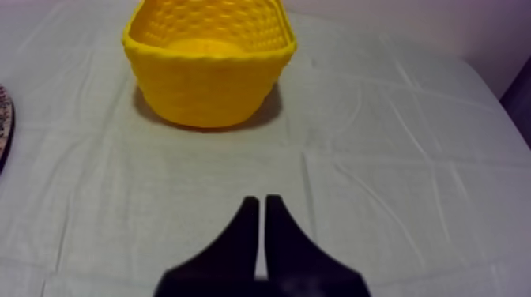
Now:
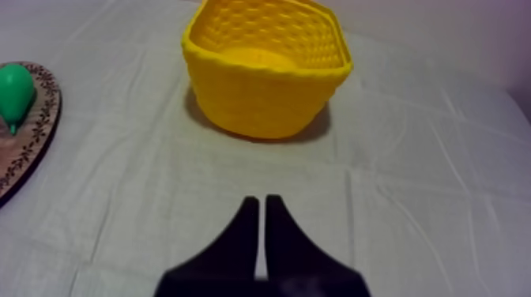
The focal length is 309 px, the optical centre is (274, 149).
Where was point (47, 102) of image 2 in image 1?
[1, 116]
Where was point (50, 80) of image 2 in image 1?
[2, 94]
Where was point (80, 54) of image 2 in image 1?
[29, 63]
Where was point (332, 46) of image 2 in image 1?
[276, 28]
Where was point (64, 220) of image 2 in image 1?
[27, 234]
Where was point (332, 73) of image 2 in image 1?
[274, 53]
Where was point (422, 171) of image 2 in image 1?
[380, 144]
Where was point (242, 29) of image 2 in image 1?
[186, 21]
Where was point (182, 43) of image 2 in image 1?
[123, 40]
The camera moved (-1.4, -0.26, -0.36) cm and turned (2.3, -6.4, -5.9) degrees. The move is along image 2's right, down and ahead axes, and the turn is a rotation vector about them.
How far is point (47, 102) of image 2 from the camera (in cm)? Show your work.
Match in image 1: (1, 116)
Lens distortion: too large to triangulate
Depth by eye ≈ 30.4 cm
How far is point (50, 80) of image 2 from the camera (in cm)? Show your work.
Match in image 1: (2, 94)
Lens distortion: too large to triangulate
Depth by eye ≈ 32.7 cm
